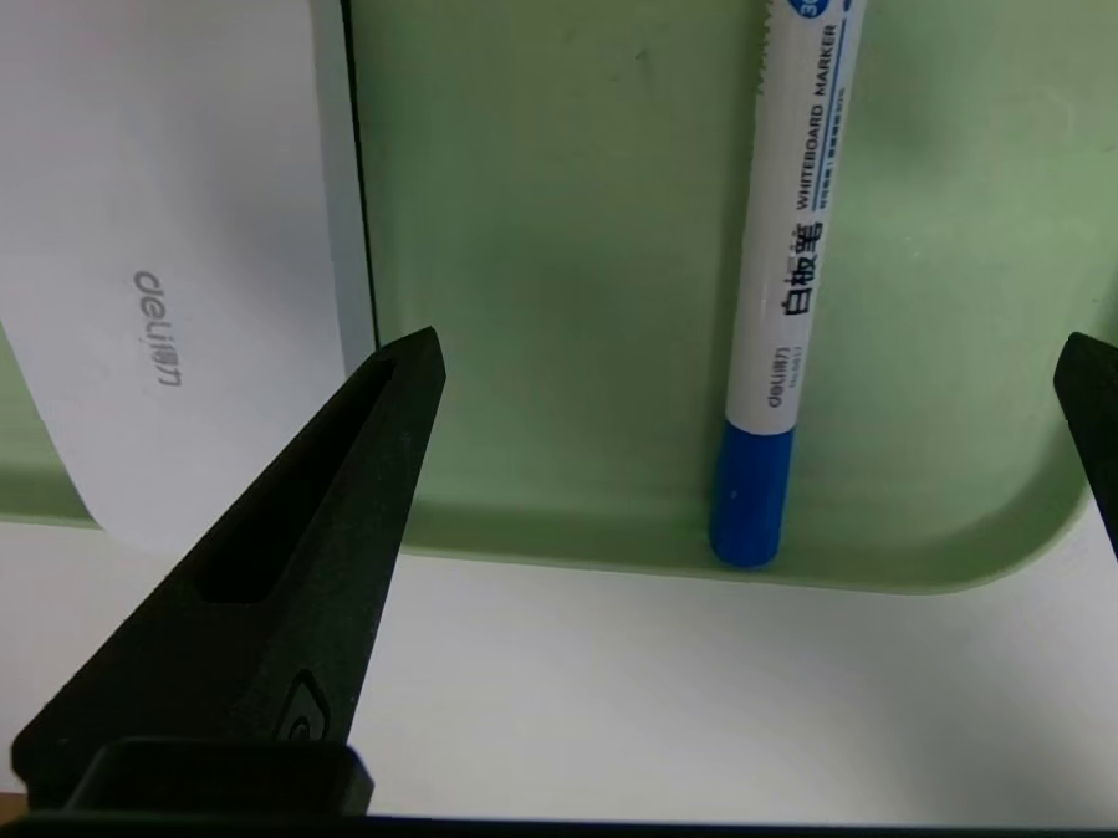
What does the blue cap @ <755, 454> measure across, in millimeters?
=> Just about 16 millimeters.
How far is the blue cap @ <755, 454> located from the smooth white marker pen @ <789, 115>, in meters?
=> Just about 0.07 meters.
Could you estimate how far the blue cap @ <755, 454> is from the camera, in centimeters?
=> It's 17 centimeters away.
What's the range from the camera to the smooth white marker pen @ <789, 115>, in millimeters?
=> Estimated at 136 millimeters.
